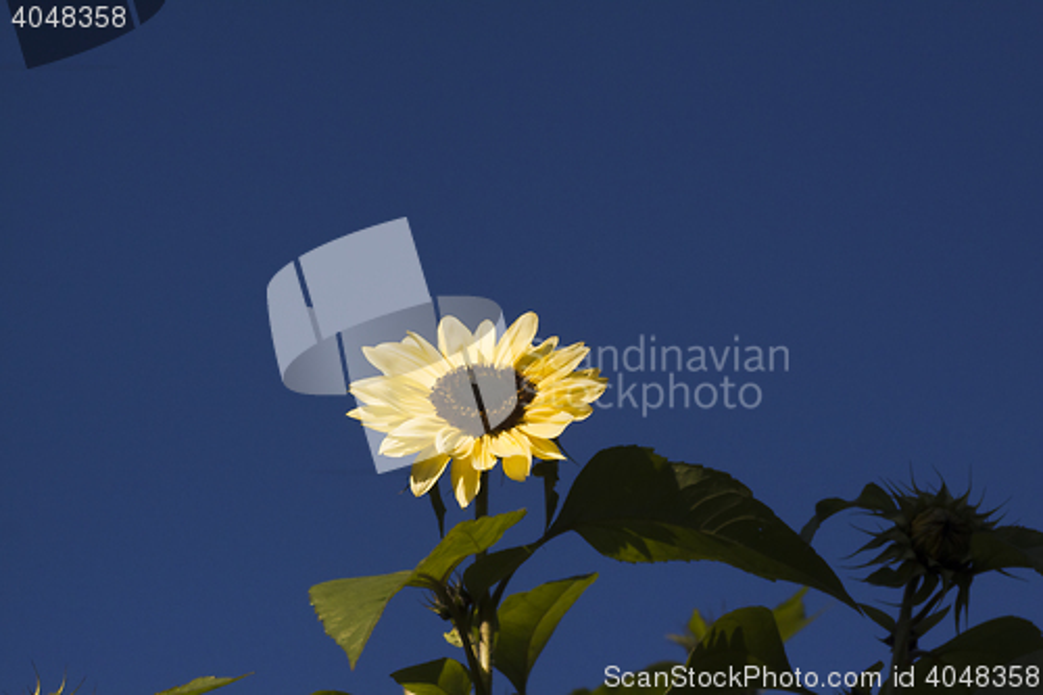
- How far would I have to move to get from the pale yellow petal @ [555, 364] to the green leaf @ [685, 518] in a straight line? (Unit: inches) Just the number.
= 4.6
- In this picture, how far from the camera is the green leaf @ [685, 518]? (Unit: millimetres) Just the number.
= 544
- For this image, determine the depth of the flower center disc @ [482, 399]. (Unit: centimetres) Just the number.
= 61.0
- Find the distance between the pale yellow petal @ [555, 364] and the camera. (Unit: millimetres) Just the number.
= 622
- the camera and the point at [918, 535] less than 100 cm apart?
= yes
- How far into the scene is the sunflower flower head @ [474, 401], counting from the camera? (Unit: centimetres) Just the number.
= 60.8
